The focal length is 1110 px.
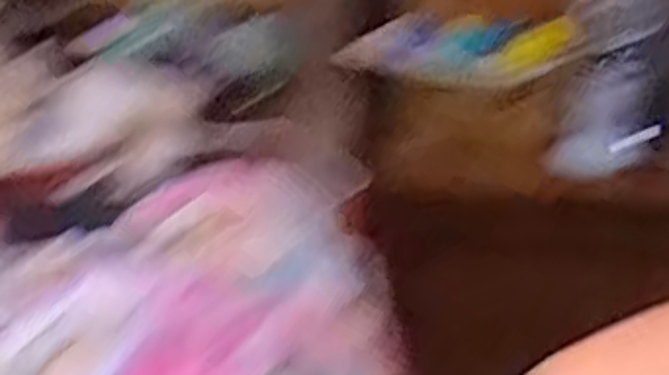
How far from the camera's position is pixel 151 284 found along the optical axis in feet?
1.93

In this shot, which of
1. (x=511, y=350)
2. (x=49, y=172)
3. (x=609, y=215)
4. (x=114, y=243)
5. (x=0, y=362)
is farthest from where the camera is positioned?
(x=511, y=350)

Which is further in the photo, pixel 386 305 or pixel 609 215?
pixel 609 215

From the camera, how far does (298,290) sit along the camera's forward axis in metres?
0.62

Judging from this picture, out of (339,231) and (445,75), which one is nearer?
(339,231)

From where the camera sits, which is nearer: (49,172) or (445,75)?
(49,172)

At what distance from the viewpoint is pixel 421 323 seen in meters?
1.11

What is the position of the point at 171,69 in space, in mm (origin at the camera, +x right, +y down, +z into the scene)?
(-137, -99, 933)

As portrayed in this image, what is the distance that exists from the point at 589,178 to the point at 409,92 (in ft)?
0.62

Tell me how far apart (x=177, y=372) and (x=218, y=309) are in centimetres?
4.1

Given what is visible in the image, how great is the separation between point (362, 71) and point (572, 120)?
8.25 inches

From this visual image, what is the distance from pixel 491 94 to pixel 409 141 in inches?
5.12

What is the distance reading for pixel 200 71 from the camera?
93.3cm

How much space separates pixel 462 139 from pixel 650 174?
180mm

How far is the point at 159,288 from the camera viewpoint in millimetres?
585

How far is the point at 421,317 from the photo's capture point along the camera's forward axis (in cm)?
110.8

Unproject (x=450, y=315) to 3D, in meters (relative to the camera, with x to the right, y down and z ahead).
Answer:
(0.116, 0.127, 1.094)

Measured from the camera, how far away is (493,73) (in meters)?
1.01

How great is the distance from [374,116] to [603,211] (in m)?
0.26

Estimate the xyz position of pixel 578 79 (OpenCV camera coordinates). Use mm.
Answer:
(221, -99, 1008)

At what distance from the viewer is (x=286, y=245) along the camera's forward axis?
635 millimetres

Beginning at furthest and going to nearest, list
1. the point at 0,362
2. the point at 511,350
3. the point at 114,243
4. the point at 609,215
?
the point at 511,350
the point at 609,215
the point at 114,243
the point at 0,362

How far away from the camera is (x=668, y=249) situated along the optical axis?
3.296ft
